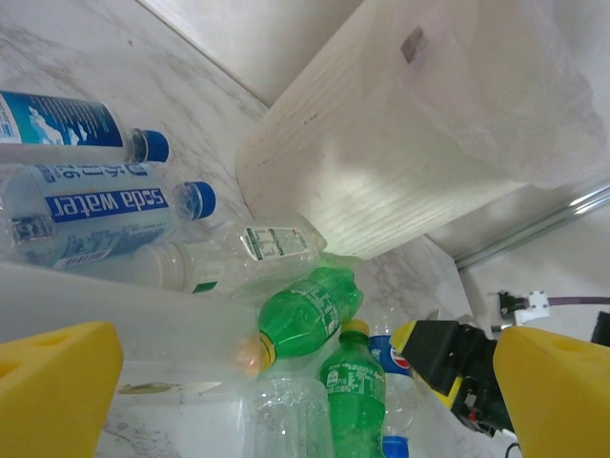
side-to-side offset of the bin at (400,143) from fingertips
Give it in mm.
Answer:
right: 77 millimetres
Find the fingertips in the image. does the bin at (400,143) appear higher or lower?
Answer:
higher
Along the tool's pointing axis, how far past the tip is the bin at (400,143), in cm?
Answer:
24.2 centimetres
